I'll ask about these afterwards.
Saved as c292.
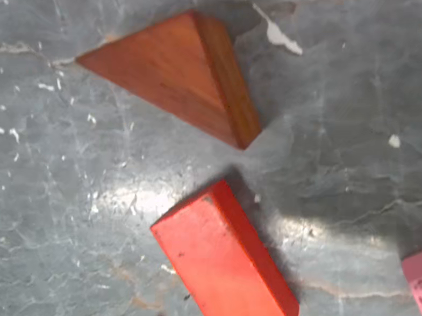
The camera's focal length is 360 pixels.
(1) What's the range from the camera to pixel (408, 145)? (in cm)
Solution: 12.1
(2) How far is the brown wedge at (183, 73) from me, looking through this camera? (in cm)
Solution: 11.2
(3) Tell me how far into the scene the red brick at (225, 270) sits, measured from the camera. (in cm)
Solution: 14.1
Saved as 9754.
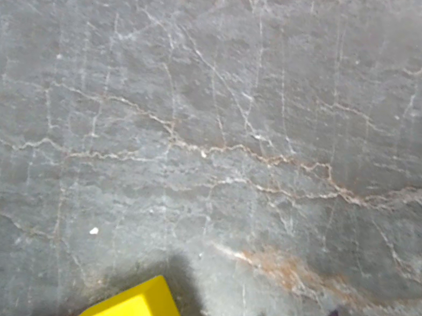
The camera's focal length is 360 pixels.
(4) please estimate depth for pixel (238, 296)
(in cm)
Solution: 12.9
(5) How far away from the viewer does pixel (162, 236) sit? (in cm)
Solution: 13.6
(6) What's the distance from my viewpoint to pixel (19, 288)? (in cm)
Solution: 15.4
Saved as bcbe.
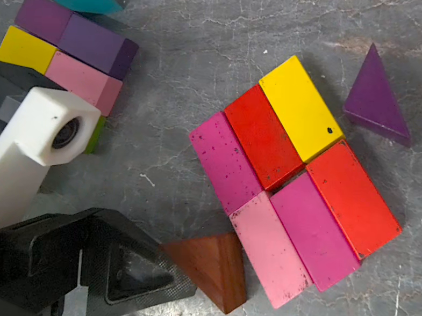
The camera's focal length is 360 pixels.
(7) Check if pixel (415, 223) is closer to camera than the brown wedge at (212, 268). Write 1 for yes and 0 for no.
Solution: 1
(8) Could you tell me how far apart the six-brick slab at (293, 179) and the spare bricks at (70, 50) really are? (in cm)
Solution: 20.7
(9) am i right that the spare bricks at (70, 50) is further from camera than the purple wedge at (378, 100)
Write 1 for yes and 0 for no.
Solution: 1
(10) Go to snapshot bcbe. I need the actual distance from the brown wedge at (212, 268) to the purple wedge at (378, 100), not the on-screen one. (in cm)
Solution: 13.2
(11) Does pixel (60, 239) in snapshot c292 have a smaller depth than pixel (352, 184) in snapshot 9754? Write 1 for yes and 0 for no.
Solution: 0
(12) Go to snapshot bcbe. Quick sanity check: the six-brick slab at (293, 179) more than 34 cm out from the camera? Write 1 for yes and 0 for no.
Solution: 0
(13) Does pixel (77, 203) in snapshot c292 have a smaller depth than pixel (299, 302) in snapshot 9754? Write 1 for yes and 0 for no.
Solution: 0
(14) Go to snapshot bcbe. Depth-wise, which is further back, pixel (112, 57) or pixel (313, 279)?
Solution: pixel (112, 57)
